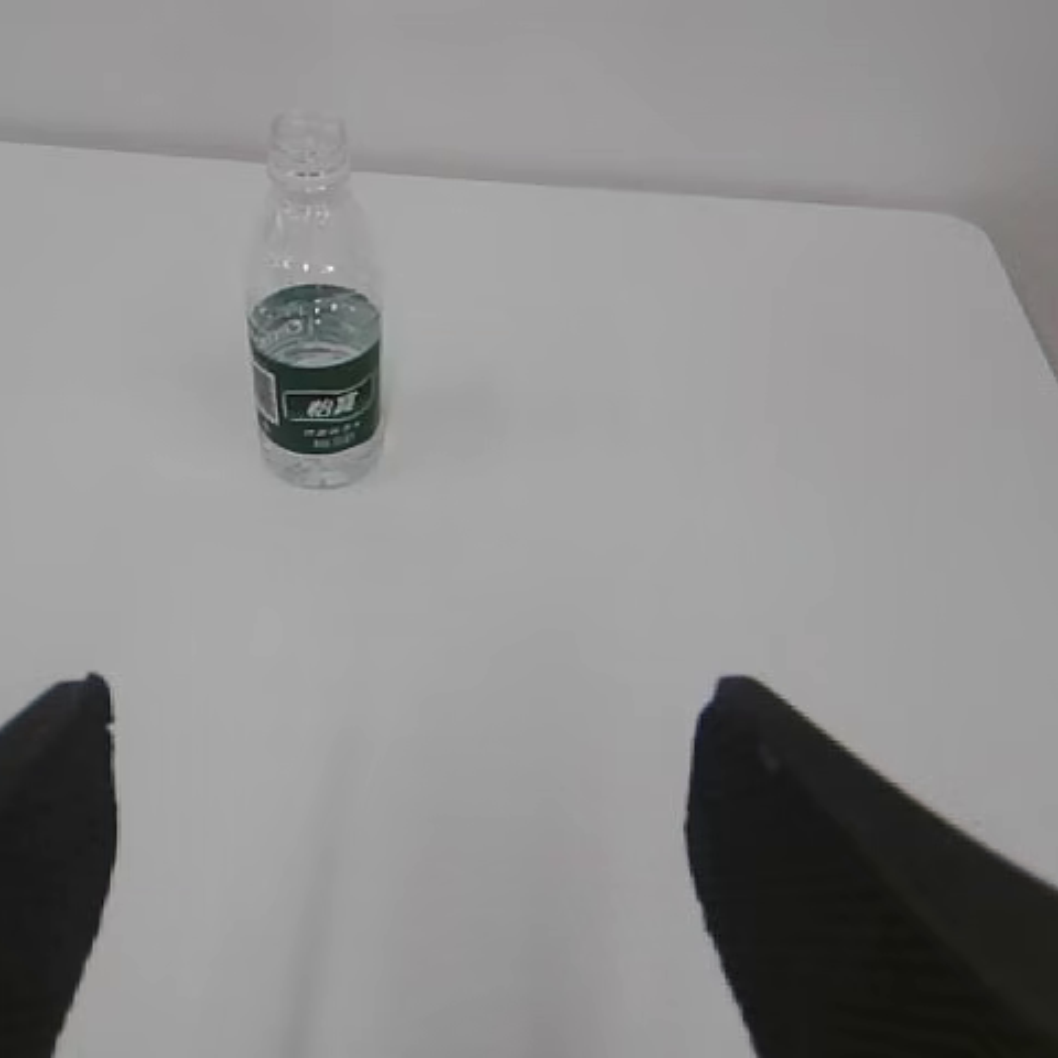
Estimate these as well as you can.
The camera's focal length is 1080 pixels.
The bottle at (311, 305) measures 0.057 m across.
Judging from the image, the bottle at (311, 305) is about 0.173 m long.
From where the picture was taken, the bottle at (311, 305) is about 0.455 m away.
